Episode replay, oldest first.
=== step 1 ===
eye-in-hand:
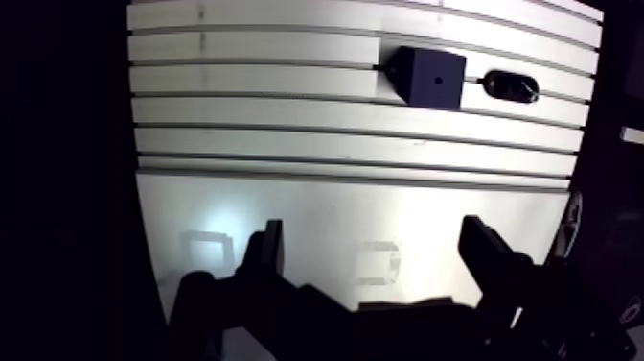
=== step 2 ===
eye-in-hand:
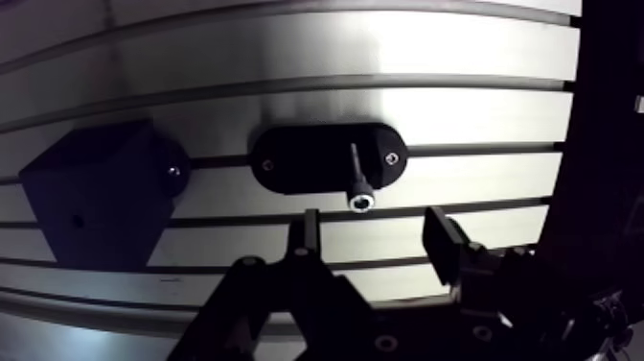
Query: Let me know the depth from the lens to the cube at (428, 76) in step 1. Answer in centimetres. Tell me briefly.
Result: 44.6 centimeters.
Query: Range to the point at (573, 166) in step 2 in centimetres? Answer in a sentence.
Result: Its depth is about 30.8 centimeters.
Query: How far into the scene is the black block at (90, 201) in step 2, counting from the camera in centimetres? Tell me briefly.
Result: Depth: 18.6 centimeters.
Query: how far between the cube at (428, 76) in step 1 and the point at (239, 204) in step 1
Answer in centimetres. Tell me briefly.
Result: roughly 35.0 centimeters
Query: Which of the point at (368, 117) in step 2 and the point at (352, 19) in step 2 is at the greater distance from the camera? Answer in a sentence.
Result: That would be the point at (368, 117) in step 2.
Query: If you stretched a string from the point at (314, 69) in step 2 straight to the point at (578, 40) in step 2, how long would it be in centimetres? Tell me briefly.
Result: About 19.8 centimeters.
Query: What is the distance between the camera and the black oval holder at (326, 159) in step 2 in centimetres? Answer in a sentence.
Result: The depth is 22.9 centimeters.
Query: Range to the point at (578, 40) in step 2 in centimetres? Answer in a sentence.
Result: I'd say 20.1 centimeters.
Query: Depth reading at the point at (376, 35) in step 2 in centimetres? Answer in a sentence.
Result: The depth is 20.9 centimeters.
